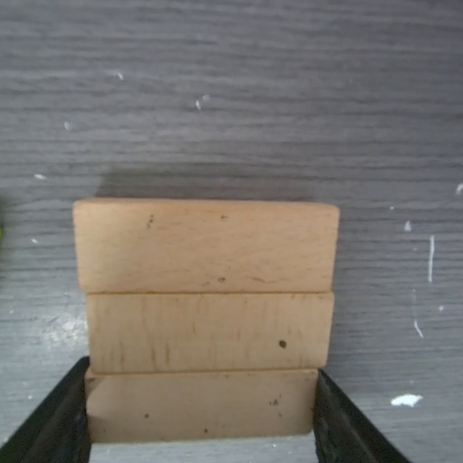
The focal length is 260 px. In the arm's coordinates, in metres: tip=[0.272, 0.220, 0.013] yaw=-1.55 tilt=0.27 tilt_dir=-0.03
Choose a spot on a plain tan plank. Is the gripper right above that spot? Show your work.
Plain tan plank: pixel (148, 245)
Going straight down, the gripper lands at: (214, 380)
Offset right in the picture ≈ -0.018 m
Offset up in the picture ≈ 0.051 m
Picture right, in the arm's axes = (cos(yaw), sin(yaw)) = (cos(-1.55), sin(-1.55)) = (0.021, -1.000)
Picture up, in the arm's axes = (-sin(yaw), cos(yaw)) = (1.000, 0.021)
Move = offset right × picture right + offset up × picture up = -0.018 × (0.021, -1.000) + 0.051 × (1.000, 0.021) = (0.051, 0.019) m
Goal = tip + move = (0.272, 0.220) + (0.051, 0.019) = (0.323, 0.239) m
Distance to move = √(0.051² + 0.019²) = 0.054 m
Lined up (within 0.02 m)? 0.054 ≥ 0.02, so no
